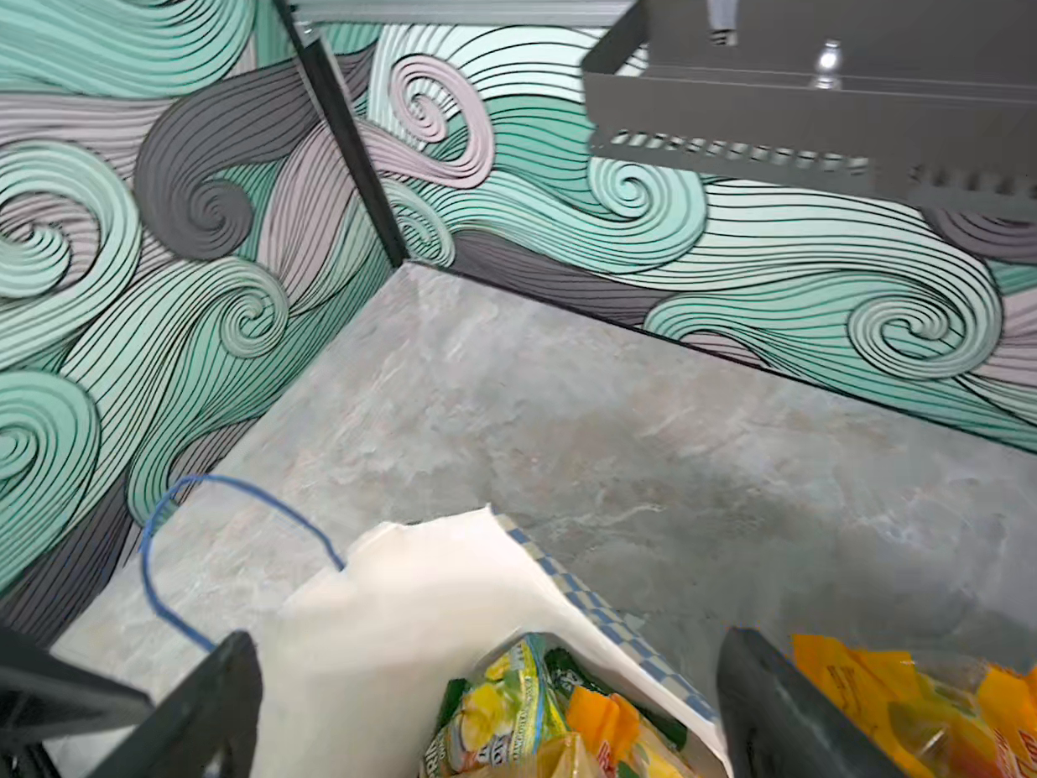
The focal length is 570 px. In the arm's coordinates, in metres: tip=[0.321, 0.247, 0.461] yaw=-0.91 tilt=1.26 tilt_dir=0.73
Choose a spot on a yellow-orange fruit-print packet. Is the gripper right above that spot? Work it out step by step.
Yellow-orange fruit-print packet: pixel (967, 740)
Spot straight below the gripper: below the image
Offset right in the image ≈ 0.228 m
Offset up in the image ≈ 0.048 m
Image right, in the arm's axes = (cos(yaw), sin(yaw)) = (cos(-0.91), sin(-0.91)) = (0.614, -0.790)
Image up, in the arm's axes = (-sin(yaw), cos(yaw)) = (0.790, 0.614)
Move = offset right × image right + offset up × image up = 0.228 × (0.614, -0.790) + 0.048 × (0.790, 0.614) = (0.178, -0.151) m
Goal = tip + move = (0.321, 0.247) + (0.178, -0.151) = (0.499, 0.096) m
Length of the move = √(0.178² + (-0.151)²) = 0.233 m
Lined up (within 0.02 m)? 0.233 ≥ 0.02, so no
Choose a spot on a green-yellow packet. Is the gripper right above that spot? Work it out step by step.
Green-yellow packet: pixel (504, 712)
Spot straight below the gripper: below the image
Offset right in the image ≈ -0.064 m
Offset up in the image ≈ 0.078 m
Image right, in the arm's axes = (cos(yaw), sin(yaw)) = (cos(-0.91), sin(-0.91)) = (0.614, -0.790)
Image up, in the arm's axes = (-sin(yaw), cos(yaw)) = (0.790, 0.614)
Move = offset right × image right + offset up × image up = -0.064 × (0.614, -0.790) + 0.078 × (0.790, 0.614) = (0.022, 0.098) m
Goal = tip + move = (0.321, 0.247) + (0.022, 0.098) = (0.343, 0.345) m
Length of the move = √(0.022² + 0.098²) = 0.100 m
Lined up (within 0.02 m)? 0.100 ≥ 0.02, so no
